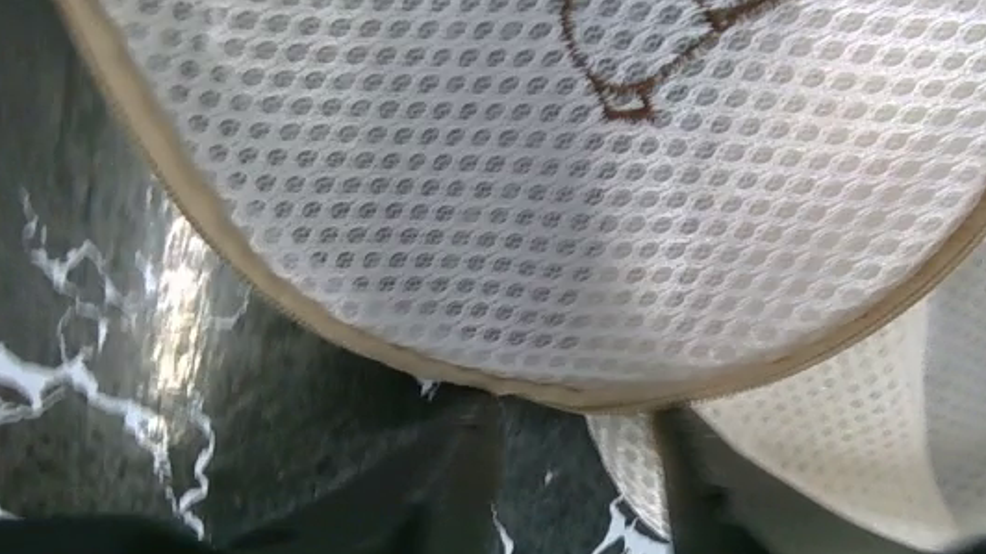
From the camera, how far is the laundry bag at (621, 143)? Reply in plain English.
Maybe 0.122 m.

teleop check: sideways distance from claw to the laundry bag at (621, 143)? Reply in plain English.
Close to 0.007 m to the right.

